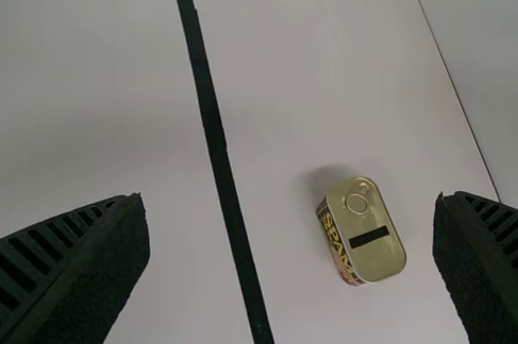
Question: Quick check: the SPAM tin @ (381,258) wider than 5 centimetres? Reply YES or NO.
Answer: YES.

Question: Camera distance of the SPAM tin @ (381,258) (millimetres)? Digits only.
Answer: 389

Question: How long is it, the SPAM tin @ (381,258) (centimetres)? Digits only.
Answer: 10.1

